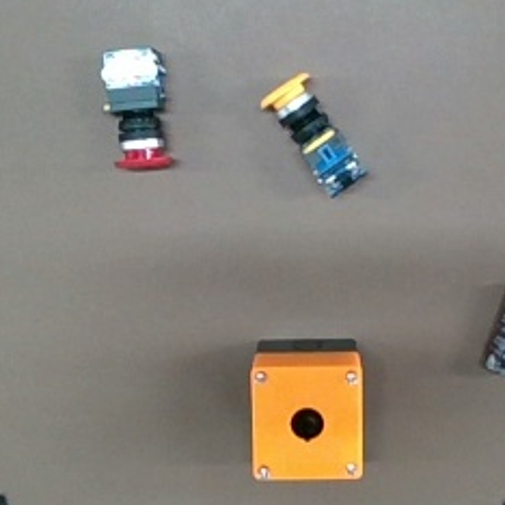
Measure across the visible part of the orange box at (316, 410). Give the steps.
Physical size ≈ 7.0 cm
Endpoints: (253, 410), (361, 410)
Apparent size = 361 - 253 = 108 px
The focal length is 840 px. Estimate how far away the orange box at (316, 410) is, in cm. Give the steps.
Distance from the camera = focal length * physical size / apparent size = 840 * 7.0 / 108 = 54.4 cm
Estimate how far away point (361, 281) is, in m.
0.597
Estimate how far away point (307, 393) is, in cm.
54.5
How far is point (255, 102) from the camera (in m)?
0.576
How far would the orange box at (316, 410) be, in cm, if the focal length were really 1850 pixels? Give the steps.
Distance from the camera = focal length * physical size / apparent size = 1850 * 7.0 / 108 = 119.9 cm
